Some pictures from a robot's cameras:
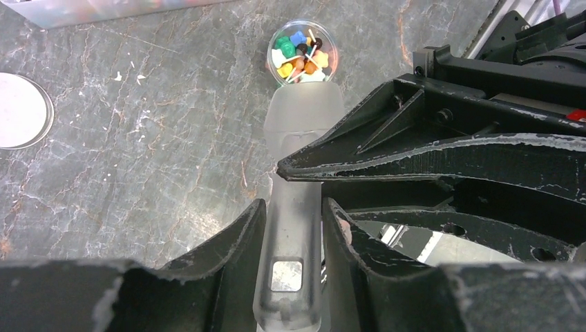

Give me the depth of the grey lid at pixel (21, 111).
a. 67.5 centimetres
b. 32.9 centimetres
b.
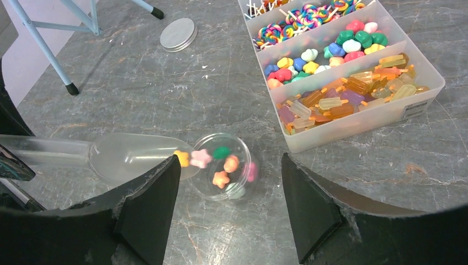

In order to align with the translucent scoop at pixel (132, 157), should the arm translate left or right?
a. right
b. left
b.
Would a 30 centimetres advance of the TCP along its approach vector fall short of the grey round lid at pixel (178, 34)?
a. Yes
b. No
a.
